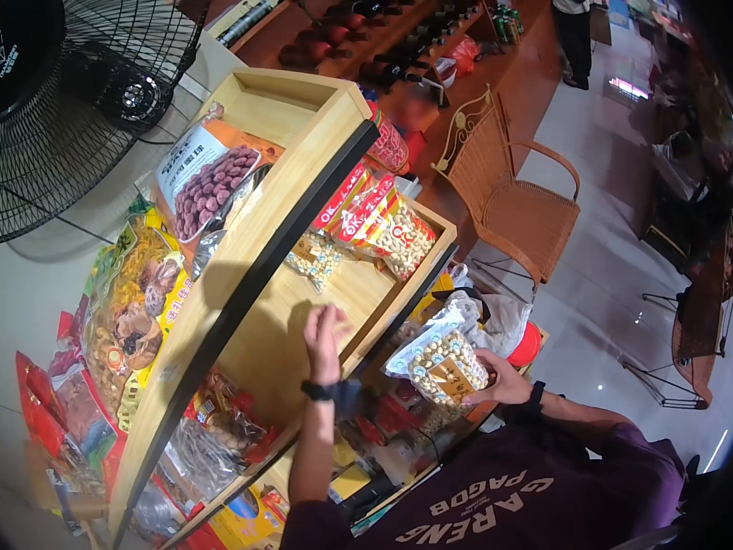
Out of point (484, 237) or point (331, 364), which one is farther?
point (484, 237)

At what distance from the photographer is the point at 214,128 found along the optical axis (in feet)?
1.001

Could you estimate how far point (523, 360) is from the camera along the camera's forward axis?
2.174ft

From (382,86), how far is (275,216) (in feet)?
2.635

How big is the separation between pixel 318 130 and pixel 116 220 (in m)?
0.483

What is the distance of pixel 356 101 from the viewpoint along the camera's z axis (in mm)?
287

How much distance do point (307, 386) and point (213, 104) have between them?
54.6 centimetres

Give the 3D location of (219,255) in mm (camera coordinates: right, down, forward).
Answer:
(-162, -22, 280)

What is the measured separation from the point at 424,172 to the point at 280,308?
72.9 centimetres

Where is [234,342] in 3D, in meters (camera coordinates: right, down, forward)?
(-0.393, 0.207, 0.766)

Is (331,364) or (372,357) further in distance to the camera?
(372,357)

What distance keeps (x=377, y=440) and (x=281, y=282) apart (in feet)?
1.923

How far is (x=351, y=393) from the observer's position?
1.569 ft

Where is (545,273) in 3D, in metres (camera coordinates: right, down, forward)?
(0.774, -0.004, 1.029)

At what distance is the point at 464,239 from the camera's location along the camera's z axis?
4.991ft

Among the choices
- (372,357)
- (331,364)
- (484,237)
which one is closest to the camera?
(331,364)

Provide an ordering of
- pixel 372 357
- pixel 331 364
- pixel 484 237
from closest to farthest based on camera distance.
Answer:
1. pixel 331 364
2. pixel 372 357
3. pixel 484 237

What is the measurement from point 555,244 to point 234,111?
1.267 meters

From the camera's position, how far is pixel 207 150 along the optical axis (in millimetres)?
290

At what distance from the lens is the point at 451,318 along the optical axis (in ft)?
1.477

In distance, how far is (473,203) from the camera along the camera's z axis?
1.055 metres

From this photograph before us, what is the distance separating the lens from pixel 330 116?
271mm
